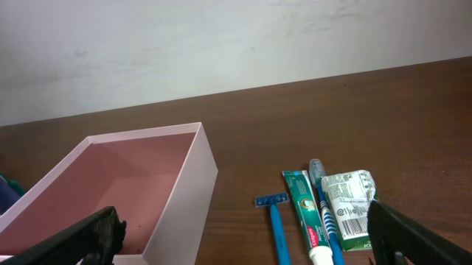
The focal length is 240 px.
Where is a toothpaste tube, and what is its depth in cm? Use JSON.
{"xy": [320, 252], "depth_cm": 22.0}
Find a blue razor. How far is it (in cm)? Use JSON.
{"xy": [266, 201], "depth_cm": 29.9}
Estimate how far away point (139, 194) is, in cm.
37.2
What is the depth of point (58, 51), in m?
0.640
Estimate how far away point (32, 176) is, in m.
0.493
